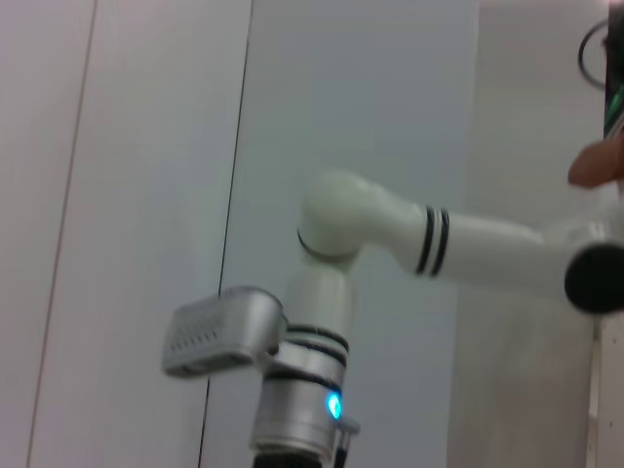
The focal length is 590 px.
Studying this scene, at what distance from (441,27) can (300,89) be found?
251mm

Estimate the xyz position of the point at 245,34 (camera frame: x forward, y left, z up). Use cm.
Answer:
(101.4, 10.2, 34.3)

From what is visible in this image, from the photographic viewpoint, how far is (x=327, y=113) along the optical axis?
0.97 meters

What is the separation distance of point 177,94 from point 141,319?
1.016 feet

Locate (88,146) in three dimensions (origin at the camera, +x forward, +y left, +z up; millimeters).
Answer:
(647, 235, 97)

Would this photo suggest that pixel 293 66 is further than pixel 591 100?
No

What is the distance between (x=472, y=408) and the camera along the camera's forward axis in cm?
156.0

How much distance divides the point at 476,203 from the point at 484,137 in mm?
219

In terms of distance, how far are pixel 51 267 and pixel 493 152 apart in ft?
5.23

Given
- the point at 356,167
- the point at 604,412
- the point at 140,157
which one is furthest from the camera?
the point at 604,412

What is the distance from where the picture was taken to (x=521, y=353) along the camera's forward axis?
1.57 m

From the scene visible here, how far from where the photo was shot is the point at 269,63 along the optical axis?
3.293 ft

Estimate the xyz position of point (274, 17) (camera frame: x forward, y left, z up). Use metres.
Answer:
(1.022, 0.053, 0.376)

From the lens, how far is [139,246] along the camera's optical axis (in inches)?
29.27

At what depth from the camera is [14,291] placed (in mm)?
557

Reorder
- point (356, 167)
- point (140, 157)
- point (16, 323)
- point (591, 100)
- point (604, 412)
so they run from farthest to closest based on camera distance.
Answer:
point (591, 100) → point (604, 412) → point (356, 167) → point (140, 157) → point (16, 323)

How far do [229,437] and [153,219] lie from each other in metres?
0.36

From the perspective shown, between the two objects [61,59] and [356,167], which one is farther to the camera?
[356,167]

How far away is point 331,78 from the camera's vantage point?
985mm

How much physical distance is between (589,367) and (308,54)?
43.54 inches

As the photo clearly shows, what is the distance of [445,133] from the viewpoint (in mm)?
939

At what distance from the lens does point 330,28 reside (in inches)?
39.61

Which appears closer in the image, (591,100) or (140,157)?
(140,157)
